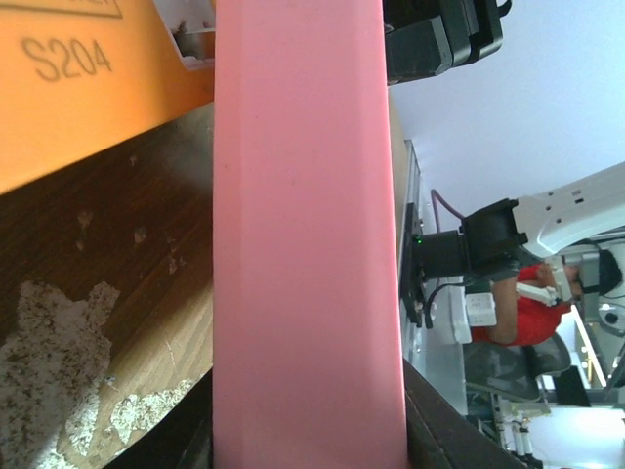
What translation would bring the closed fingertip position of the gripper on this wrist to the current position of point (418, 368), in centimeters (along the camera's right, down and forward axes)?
(12.6, 11.9, 35.5)

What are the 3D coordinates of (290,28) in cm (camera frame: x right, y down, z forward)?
(-0.4, -3.7, 6.7)

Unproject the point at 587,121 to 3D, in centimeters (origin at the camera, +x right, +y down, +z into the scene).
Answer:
(48.1, -20.3, 65.9)

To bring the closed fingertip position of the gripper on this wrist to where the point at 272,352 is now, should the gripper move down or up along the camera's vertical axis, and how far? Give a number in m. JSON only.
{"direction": "up", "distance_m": 0.017}

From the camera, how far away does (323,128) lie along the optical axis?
0.211 feet

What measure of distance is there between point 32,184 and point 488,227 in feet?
1.52

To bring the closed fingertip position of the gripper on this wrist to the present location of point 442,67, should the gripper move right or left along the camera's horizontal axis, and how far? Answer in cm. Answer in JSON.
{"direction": "right", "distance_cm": 4.8}

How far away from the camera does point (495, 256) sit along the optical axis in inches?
17.66

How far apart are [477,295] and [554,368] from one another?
1228 millimetres

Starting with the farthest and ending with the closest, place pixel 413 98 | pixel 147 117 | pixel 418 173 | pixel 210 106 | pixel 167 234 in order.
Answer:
pixel 418 173, pixel 413 98, pixel 210 106, pixel 167 234, pixel 147 117

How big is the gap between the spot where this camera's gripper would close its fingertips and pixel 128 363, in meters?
0.05

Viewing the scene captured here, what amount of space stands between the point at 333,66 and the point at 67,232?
3.11 inches

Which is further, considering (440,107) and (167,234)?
(440,107)

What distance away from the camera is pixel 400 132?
66.2 centimetres

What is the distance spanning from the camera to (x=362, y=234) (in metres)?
0.06

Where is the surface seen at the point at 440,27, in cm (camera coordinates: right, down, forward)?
(4.7, -7.5, 13.6)

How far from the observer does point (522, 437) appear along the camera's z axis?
9.105 ft

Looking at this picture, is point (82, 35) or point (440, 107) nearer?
point (82, 35)

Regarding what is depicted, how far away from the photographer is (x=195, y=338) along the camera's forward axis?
0.13 m

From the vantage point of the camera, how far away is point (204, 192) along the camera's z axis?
15.1 cm

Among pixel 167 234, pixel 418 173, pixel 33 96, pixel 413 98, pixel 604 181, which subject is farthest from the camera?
pixel 418 173

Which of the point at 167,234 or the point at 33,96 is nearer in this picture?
the point at 33,96

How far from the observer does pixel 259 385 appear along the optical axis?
2.30 inches

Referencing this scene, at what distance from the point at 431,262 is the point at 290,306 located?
1.535ft

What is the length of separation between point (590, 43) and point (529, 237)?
0.39 meters

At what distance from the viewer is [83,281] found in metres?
0.10
